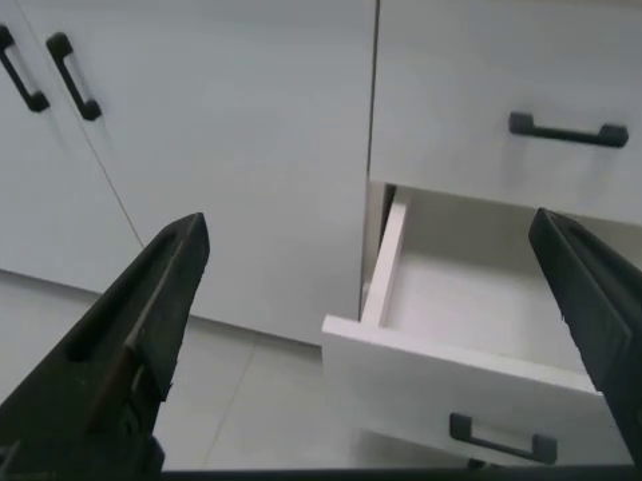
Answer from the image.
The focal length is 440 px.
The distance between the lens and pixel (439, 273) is 62cm.
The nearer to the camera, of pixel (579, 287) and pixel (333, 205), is pixel (579, 287).
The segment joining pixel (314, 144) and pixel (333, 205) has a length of 9cm.
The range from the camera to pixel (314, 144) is 49cm.
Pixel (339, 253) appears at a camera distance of 61cm.
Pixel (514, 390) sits 36cm from the camera.
